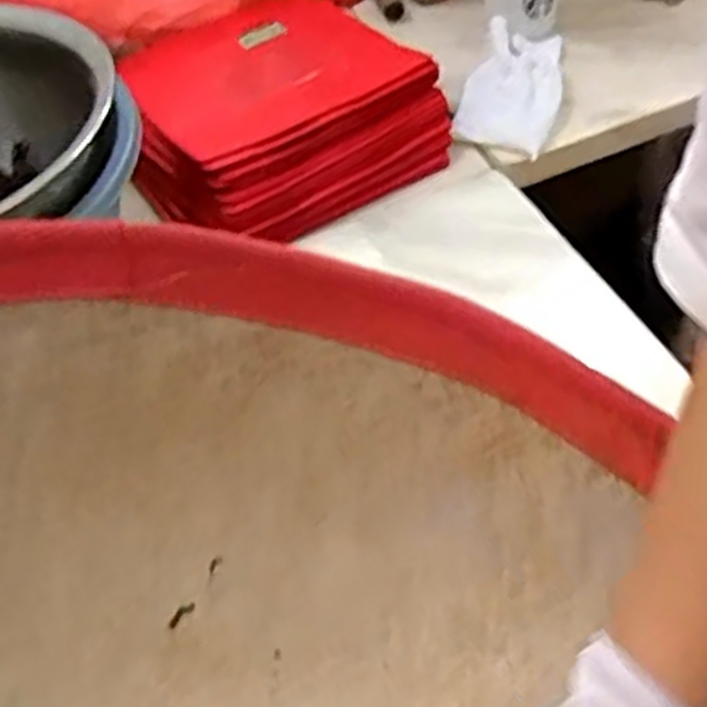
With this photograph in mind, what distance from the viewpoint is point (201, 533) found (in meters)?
0.52

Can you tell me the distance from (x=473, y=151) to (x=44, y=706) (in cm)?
50.4

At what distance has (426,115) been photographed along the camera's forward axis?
74.2 cm

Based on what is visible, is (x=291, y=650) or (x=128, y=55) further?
(x=128, y=55)

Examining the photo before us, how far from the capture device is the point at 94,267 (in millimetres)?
495

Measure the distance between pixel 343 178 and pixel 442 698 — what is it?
1.287 ft

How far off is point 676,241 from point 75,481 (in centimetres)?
34.5

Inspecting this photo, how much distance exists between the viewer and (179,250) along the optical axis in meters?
0.49

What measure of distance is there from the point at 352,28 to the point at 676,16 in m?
0.33

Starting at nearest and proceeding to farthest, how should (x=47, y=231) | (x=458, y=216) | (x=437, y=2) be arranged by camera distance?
(x=47, y=231), (x=458, y=216), (x=437, y=2)

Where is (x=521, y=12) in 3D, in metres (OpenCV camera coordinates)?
(0.162, -0.328, 0.834)

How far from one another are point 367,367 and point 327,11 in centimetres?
51.4

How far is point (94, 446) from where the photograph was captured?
518 mm

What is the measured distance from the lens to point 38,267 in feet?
1.62

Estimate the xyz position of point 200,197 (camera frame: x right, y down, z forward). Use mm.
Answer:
(-113, -117, 666)

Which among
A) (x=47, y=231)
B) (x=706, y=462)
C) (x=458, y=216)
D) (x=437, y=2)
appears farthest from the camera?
(x=437, y=2)

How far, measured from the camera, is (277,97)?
761 millimetres

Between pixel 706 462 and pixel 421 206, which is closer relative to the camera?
pixel 706 462

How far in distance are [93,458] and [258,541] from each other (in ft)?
0.34

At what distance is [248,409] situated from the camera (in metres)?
0.52

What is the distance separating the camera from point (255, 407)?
0.52 meters

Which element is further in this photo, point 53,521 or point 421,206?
point 421,206

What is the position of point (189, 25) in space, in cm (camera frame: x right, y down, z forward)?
(-16.0, -32.2, 85.9)
